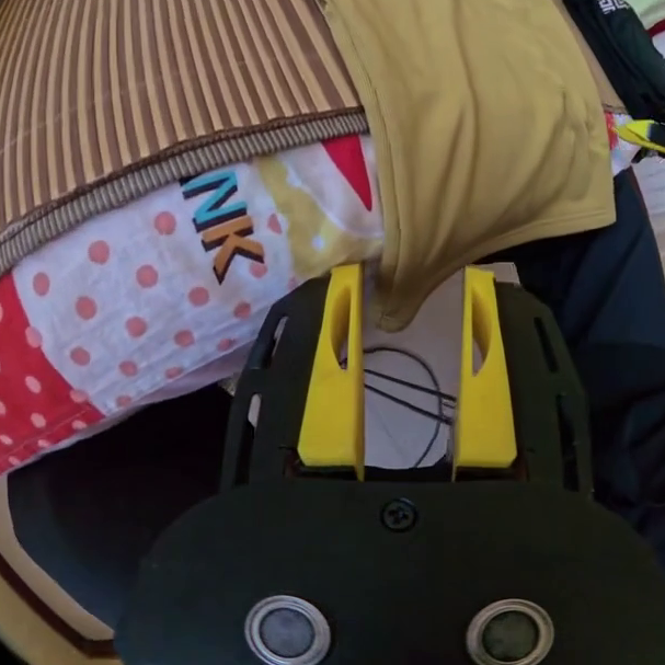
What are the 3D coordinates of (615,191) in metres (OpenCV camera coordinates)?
(0.468, -0.225, 0.332)

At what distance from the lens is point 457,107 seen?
170mm

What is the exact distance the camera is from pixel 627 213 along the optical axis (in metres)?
0.33

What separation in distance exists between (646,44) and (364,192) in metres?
0.90

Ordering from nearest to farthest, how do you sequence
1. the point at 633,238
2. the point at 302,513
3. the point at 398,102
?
the point at 302,513 < the point at 398,102 < the point at 633,238

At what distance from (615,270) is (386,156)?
43.6cm

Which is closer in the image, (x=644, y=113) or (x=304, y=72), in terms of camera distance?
(x=304, y=72)

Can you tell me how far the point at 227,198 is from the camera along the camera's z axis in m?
0.14

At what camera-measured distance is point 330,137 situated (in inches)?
5.91

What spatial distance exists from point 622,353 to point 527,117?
0.36 metres

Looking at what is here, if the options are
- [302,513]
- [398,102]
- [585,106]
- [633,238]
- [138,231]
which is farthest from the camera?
[633,238]

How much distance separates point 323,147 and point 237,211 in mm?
61

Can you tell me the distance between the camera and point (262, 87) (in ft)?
0.44

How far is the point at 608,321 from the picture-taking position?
0.34 meters

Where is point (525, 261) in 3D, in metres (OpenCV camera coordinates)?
(0.333, -0.117, 0.456)

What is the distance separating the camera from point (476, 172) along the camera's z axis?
194mm

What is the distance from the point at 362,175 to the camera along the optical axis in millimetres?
162

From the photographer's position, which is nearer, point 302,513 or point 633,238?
point 302,513

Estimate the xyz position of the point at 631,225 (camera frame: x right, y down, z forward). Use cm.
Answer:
(48.6, -16.0, 32.4)

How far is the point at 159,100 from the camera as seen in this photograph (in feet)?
0.38

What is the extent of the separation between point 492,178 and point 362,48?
14.4cm

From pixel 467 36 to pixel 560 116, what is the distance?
5.58 inches
